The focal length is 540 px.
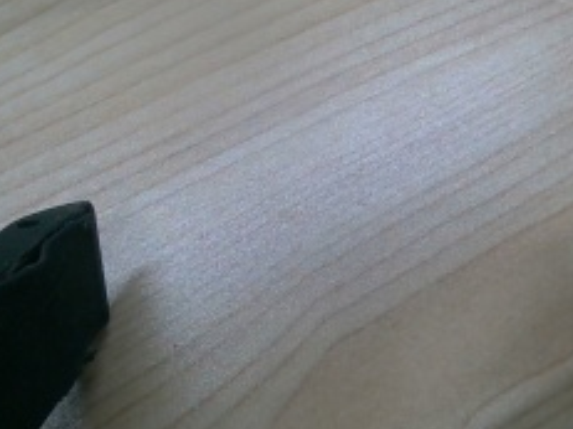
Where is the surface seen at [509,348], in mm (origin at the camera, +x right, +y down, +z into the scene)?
(39, 23, 94)

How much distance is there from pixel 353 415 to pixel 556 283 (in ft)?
0.146

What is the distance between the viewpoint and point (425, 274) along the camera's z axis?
10.0 centimetres

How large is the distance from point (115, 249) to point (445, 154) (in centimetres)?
6.8

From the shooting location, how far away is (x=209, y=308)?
3.90 inches

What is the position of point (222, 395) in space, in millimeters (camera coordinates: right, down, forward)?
(-11, 31, 93)

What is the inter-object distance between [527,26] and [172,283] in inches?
3.92

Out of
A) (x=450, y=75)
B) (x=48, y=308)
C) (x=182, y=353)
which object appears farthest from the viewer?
(x=450, y=75)

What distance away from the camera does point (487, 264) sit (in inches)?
3.94

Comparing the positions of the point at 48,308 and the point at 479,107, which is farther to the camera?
the point at 479,107

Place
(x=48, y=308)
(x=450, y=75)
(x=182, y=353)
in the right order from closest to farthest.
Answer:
(x=48, y=308) < (x=182, y=353) < (x=450, y=75)

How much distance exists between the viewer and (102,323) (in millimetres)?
97

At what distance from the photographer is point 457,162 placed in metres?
0.109

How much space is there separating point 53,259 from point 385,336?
2.19 inches

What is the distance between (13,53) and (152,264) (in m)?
0.064

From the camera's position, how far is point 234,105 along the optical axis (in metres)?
0.117

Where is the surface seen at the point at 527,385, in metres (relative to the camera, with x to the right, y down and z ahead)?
(0.041, 0.029, 0.091)

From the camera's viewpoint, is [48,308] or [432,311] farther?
[432,311]

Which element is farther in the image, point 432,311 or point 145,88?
point 145,88

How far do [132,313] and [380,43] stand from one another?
0.261ft

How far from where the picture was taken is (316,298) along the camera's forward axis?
9.9 cm

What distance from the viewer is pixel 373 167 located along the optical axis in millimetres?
110

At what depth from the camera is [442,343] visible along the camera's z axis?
0.095m
